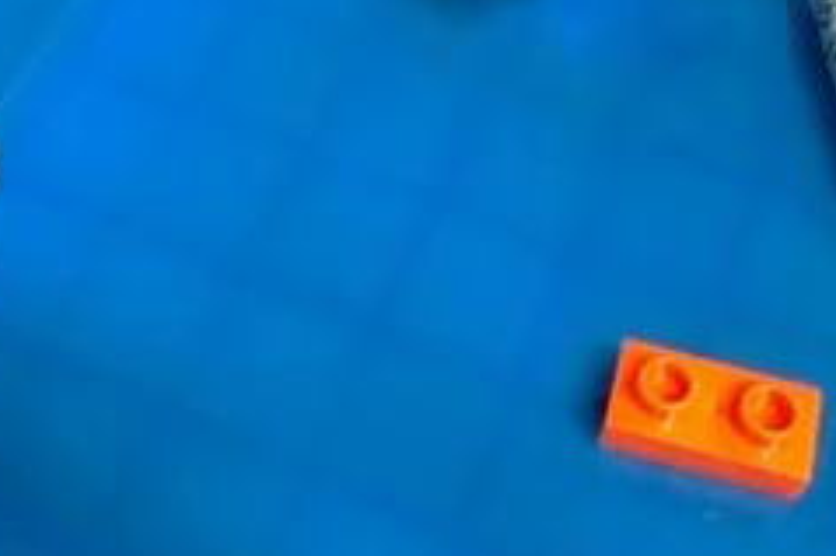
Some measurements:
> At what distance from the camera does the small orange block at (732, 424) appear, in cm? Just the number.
19.5
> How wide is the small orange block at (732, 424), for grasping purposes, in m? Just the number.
0.016
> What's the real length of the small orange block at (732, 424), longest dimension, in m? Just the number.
0.029
